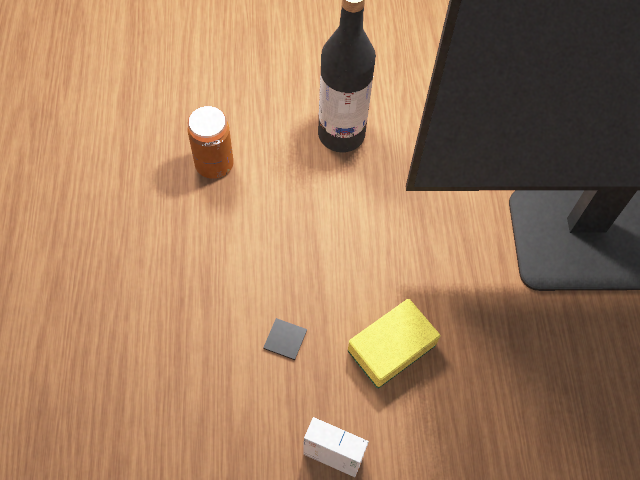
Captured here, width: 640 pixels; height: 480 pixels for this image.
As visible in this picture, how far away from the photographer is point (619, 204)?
1.10 meters

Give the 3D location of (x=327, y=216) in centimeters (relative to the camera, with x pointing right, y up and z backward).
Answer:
(1.1, 3.5, -118.9)

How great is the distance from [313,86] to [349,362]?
477 mm

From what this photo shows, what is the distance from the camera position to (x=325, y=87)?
1.12m

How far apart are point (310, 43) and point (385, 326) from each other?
0.54 m

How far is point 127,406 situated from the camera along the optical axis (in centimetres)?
104.8

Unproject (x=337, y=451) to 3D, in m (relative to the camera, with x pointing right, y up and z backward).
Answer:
(0.021, -0.252, -0.939)

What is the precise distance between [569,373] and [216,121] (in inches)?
23.87

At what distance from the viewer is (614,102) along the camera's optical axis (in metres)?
0.88

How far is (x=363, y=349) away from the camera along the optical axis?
41.39 inches

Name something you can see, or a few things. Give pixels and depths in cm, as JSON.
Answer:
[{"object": "jar", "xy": [210, 142], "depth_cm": 112.9}, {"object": "bottle", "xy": [346, 81], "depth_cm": 108.7}]

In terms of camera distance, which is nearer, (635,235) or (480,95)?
(480,95)

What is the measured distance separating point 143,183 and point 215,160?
12.7 cm

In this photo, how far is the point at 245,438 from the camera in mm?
1032

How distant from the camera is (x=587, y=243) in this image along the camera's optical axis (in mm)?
1168

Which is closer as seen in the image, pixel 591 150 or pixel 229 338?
pixel 591 150

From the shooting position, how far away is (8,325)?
1096 millimetres

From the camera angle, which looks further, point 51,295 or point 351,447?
point 51,295
